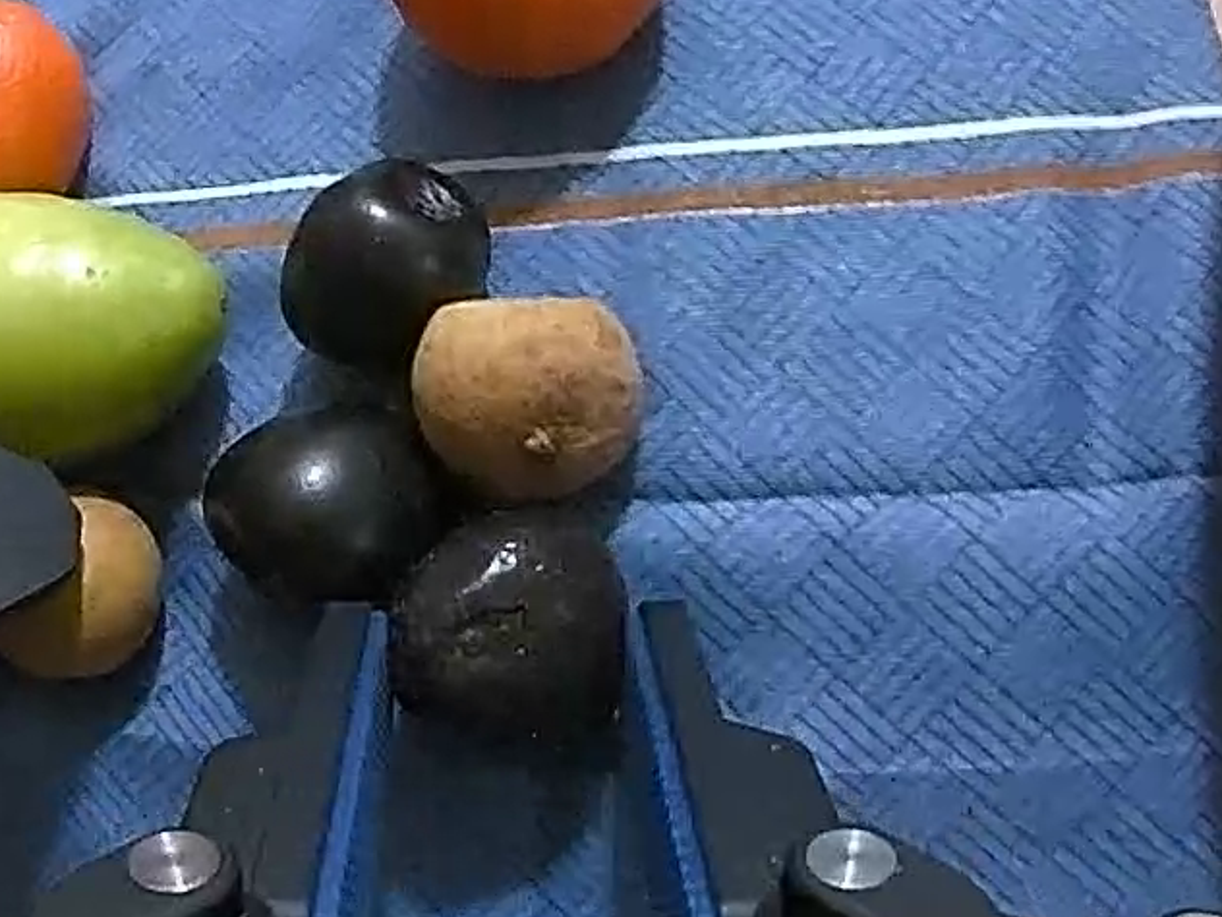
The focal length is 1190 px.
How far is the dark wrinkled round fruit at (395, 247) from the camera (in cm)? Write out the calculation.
Physical span ≈ 2.7 cm
Opposite edges: (300, 341), (459, 185)
Span in the image = sqrt((459 - 300)^2 + (341 - 185)^2) = 223 px
Distance from the camera = focal length * physical span / span in the image = 1190 * 2.7 / 223 = 14.4 cm
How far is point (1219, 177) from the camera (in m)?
0.129
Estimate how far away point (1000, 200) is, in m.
0.138
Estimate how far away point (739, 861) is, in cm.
7.9
